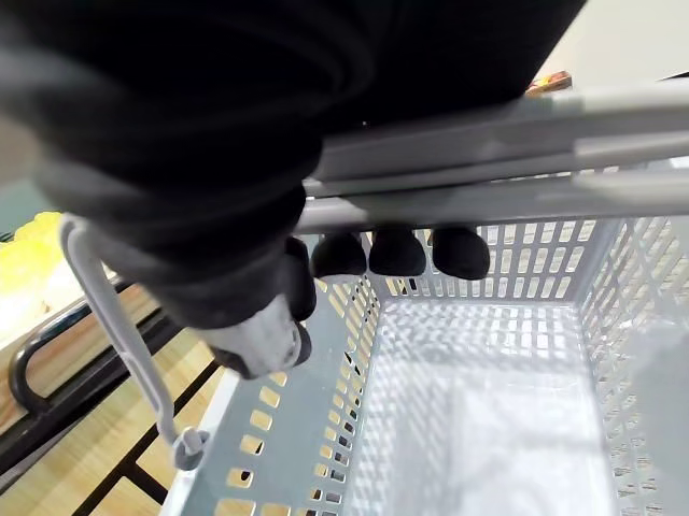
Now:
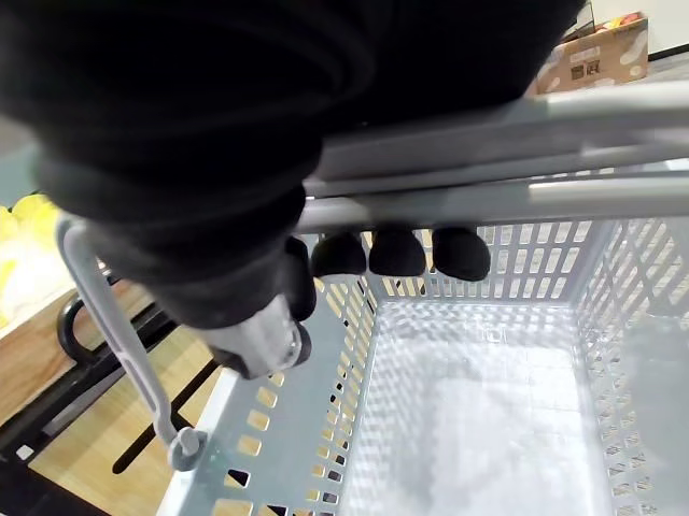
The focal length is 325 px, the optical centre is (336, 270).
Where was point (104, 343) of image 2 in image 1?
[59, 388]
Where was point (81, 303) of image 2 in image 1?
[36, 346]
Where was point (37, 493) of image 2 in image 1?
out of view
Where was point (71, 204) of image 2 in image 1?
on the gripper
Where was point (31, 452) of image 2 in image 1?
out of view
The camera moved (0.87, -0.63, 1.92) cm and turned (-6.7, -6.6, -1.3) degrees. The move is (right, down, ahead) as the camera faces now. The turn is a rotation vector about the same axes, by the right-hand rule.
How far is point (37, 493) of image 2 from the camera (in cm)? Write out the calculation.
In image 1: out of view, so can't triangulate
Depth ≈ 34.8 cm
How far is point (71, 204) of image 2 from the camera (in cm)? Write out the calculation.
In image 1: it moves with the camera, so can't triangulate
Depth ≈ 5.0 cm
